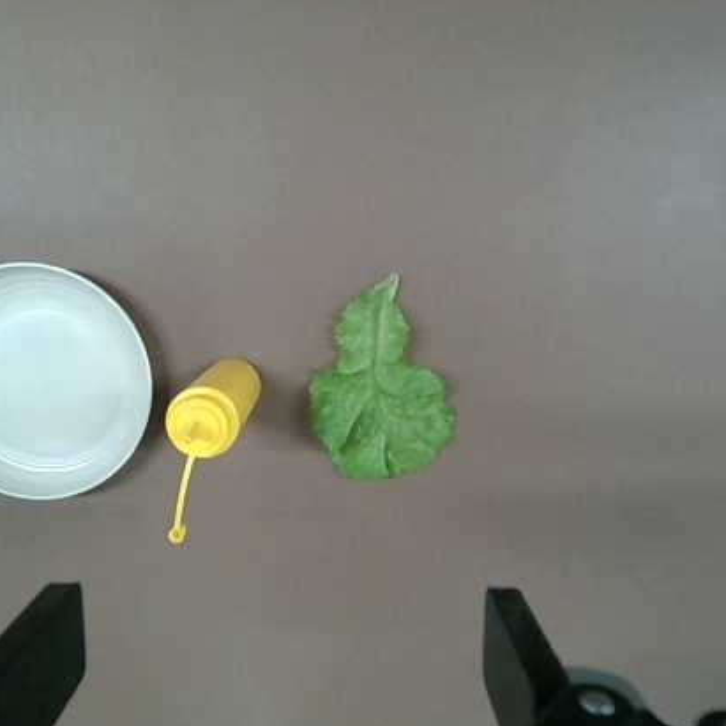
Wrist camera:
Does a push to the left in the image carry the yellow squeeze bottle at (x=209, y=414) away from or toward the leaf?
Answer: Away from
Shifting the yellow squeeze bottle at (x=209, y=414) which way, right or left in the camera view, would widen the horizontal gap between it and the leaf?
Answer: Left
